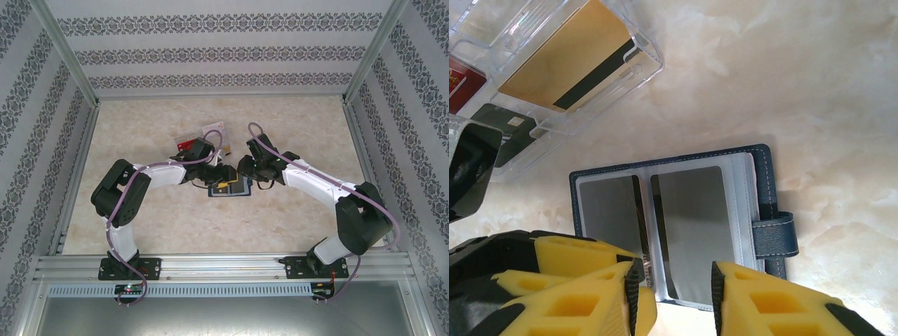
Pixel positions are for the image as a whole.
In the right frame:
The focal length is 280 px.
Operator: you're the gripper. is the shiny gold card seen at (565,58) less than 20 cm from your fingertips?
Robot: Yes
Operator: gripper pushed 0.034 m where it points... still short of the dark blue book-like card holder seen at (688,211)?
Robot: Yes
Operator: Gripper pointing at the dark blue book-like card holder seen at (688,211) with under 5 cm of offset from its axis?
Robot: Yes
